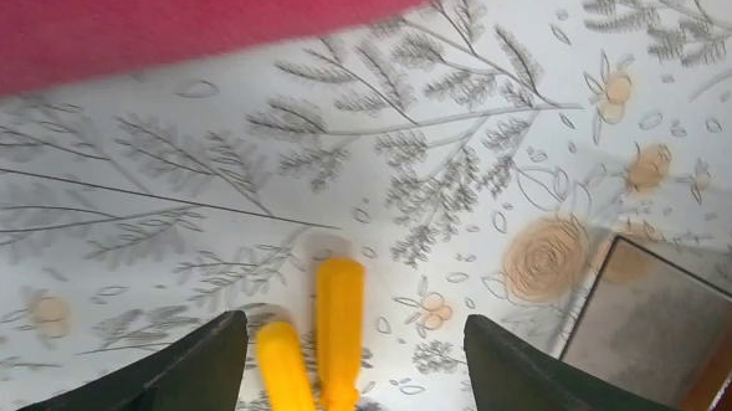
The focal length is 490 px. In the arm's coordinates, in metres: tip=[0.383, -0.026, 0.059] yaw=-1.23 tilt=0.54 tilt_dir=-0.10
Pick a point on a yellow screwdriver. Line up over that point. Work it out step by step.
Yellow screwdriver: at (339, 275)
Going straight down, the gripper lands at: (338, 290)
Error right in the image ~ 0.001 m
Error up in the image ~ 0.006 m
Image right, in the arm's axes = (cos(yaw), sin(yaw)) = (cos(-1.23), sin(-1.23)) = (0.334, -0.942)
Image up, in the arm's axes = (-sin(yaw), cos(yaw)) = (0.942, 0.334)
Move = error right * image right + error up * image up = 0.001 * (0.334, -0.942) + 0.006 * (0.942, 0.334) = (0.006, 0.001) m
New position = tip + move = (0.383, -0.026) + (0.006, 0.001) = (0.389, -0.025) m
Length of the move = sqrt(0.006**2 + 0.001**2) = 0.006 m
Lined up already (within 0.02 m)? 0.006 < 0.02, so yes
